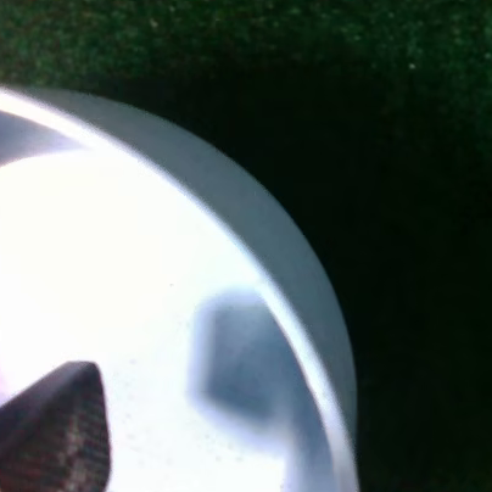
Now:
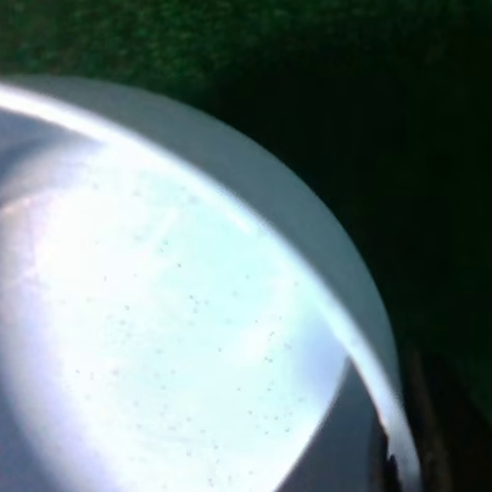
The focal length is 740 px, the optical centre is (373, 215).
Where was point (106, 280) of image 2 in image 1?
out of view
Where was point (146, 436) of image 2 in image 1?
out of view
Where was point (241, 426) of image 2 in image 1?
out of view
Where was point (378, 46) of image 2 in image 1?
[325, 95]
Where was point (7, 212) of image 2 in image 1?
out of view
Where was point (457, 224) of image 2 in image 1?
[424, 305]
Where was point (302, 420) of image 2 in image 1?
out of view
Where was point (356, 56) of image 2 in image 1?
[299, 107]
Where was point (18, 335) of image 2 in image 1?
out of view
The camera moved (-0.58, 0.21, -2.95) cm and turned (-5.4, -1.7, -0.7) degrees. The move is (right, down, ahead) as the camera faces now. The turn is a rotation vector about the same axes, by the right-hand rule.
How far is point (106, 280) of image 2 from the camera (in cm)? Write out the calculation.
Match in image 1: out of view, so can't triangulate
Estimated depth ≈ 14.5 cm
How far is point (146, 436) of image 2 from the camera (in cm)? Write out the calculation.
Match in image 1: out of view, so can't triangulate
Estimated depth ≈ 15.1 cm
